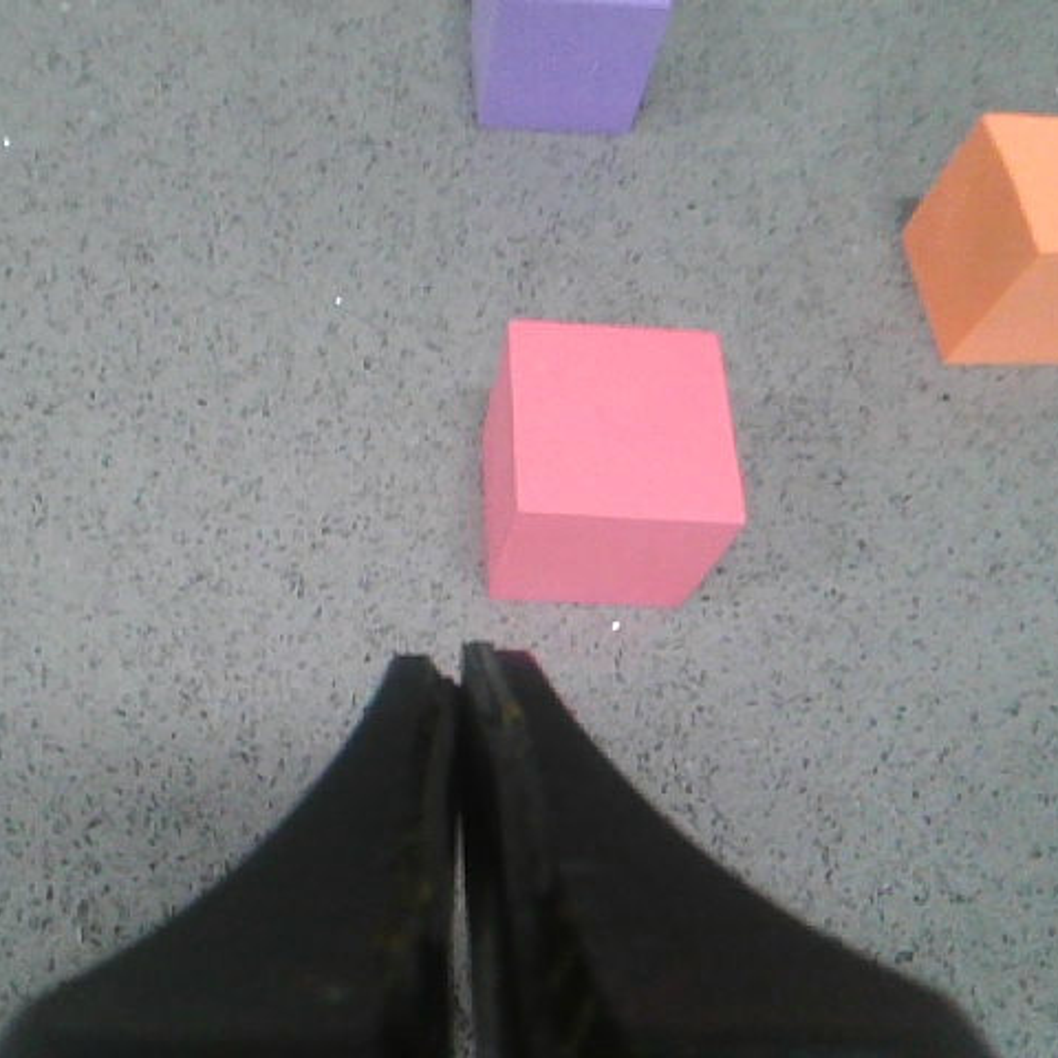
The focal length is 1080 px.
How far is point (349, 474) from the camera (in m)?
0.34
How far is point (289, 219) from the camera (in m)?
0.39
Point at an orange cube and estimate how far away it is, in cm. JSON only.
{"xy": [1041, 236], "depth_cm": 33.8}
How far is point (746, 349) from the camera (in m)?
0.38
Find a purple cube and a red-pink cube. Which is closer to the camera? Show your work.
Purple cube: pixel (569, 62), depth ≈ 39.6 cm
Red-pink cube: pixel (611, 459), depth ≈ 28.0 cm
Comparison: 28.0 < 39.6
Closer: red-pink cube
